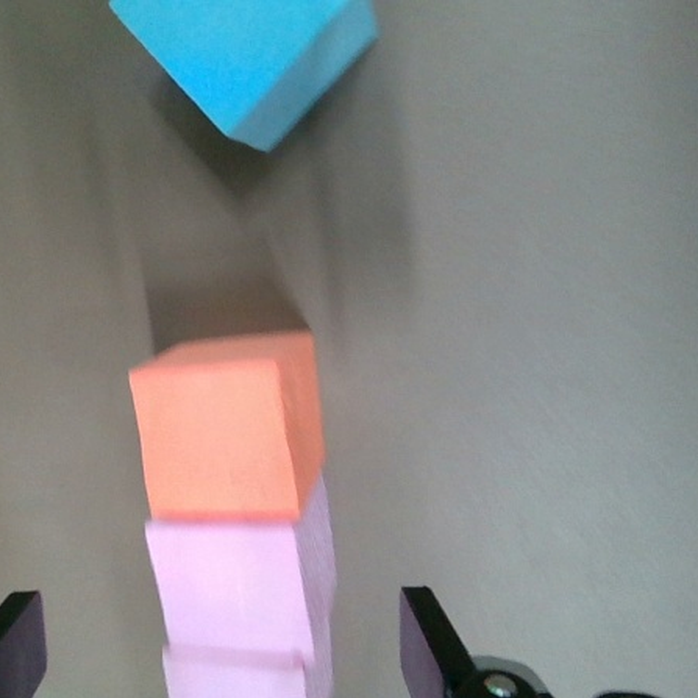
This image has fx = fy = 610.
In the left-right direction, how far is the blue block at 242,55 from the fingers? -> Right 5 millimeters.
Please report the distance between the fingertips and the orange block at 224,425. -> 67 millimeters.
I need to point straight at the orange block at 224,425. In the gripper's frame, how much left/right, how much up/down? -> Left 3 millimeters and up 36 millimeters.
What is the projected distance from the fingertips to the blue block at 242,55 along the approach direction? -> 40 millimeters.
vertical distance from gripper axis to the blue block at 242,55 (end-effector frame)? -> Up 155 millimeters.
